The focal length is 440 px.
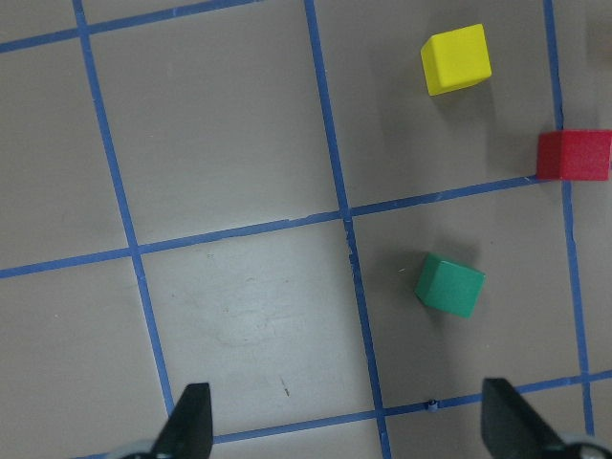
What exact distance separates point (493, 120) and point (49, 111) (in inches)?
18.71

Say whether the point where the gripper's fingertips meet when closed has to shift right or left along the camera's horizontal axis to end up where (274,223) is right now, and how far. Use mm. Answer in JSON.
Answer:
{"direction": "left", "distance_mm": 49}

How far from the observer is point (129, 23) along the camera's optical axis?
46.2 centimetres

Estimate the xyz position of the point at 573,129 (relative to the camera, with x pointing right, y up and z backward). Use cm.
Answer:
(28.3, 10.9, -47.3)

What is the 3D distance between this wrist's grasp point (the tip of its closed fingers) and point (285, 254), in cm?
33.6

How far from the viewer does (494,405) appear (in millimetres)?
134

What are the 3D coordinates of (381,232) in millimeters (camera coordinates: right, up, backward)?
(80, -2, -488)

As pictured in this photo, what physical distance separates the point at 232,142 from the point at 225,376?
0.27 m

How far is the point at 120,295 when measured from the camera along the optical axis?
19.70 inches

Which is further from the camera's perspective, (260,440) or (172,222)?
(260,440)

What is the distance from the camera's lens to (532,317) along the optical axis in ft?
1.64

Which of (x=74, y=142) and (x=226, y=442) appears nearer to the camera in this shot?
(x=74, y=142)

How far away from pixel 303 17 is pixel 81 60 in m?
0.24

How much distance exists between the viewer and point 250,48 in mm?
464

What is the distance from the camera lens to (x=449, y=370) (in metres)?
0.51

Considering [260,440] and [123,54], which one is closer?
[123,54]

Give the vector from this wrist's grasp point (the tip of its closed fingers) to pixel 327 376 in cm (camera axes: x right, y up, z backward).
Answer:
(0.9, -11.0, -35.1)

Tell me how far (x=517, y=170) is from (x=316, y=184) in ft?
0.72

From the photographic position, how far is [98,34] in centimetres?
46.3

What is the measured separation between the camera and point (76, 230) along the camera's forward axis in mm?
491

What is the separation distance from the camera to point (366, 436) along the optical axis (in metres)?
0.52

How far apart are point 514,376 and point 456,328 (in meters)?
0.09

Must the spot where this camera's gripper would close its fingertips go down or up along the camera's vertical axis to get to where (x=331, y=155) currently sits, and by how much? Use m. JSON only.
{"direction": "up", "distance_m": 0.139}

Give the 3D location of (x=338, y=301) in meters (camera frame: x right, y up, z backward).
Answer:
(0.033, -0.079, -0.499)

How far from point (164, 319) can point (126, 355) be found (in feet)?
0.20
